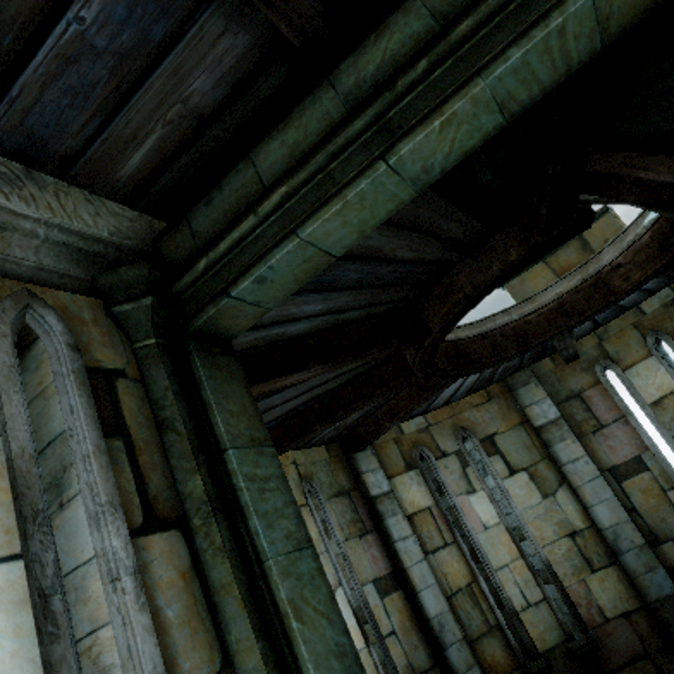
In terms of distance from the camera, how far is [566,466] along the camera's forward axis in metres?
9.77

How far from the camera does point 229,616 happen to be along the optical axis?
217cm

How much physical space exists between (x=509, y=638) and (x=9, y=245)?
8.93 metres

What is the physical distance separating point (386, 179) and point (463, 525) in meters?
8.06

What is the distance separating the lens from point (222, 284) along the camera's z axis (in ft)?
9.00

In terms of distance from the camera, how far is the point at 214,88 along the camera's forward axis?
2.59 metres

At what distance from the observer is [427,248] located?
4.52 m

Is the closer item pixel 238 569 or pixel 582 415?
pixel 238 569

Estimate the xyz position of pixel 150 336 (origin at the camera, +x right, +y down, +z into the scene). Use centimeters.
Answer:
(-94, -1, 267)

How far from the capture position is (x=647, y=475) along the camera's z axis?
949 cm

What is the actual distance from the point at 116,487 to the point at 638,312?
978 centimetres

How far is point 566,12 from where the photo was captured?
2.11 meters

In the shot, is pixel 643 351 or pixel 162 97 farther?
pixel 643 351

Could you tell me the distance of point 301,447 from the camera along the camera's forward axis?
8.48 meters

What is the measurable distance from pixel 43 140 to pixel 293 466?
21.3 ft

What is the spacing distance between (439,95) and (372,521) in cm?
745

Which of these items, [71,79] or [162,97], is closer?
[71,79]

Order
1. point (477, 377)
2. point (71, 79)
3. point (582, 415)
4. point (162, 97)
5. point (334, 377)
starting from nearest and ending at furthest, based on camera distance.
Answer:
point (71, 79), point (162, 97), point (334, 377), point (477, 377), point (582, 415)

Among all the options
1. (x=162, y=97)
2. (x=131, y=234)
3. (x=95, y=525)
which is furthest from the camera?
(x=131, y=234)

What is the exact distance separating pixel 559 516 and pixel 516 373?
248 centimetres

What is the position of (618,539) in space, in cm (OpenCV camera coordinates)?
(441, 320, 930)

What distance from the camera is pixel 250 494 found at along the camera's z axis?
2.57 meters

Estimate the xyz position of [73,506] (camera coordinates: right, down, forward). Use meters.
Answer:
(-0.99, 0.63, 1.99)
